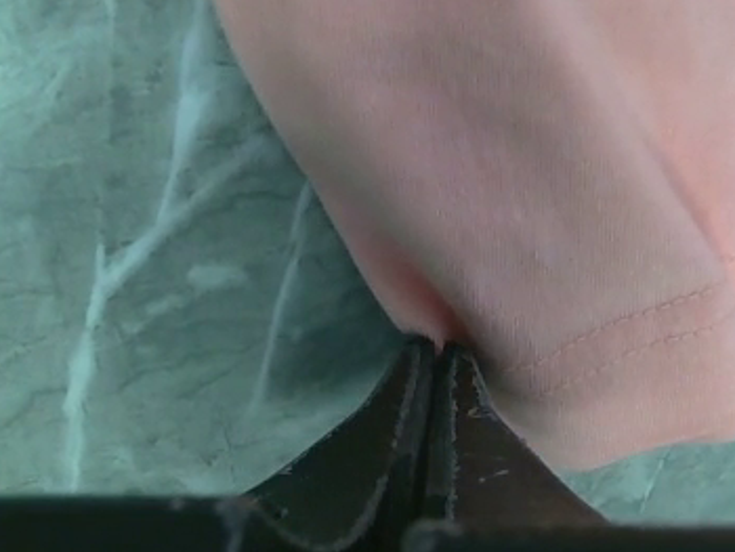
**Question:** how far away is the point at x=72, y=154 from the camera in this shot
In cm, please. Leave out the unit.
**Answer:** 12.3

**Question:** What's the depth of the point at x=349, y=404 in this frame, in cm? Leave out the unit.
**Answer:** 16.1

**Question:** I want to know how far the point at x=162, y=194 is from the camera. In cm, please. Leave out the unit.
**Answer:** 13.0

**Question:** Relative to the camera, is the point at x=208, y=276 farther off than the point at x=316, y=456? Return a boolean.
**Answer:** true

**Question:** Is the point at x=74, y=376 located more distant from the camera compared to the point at x=370, y=85? Return a boolean.
**Answer:** true

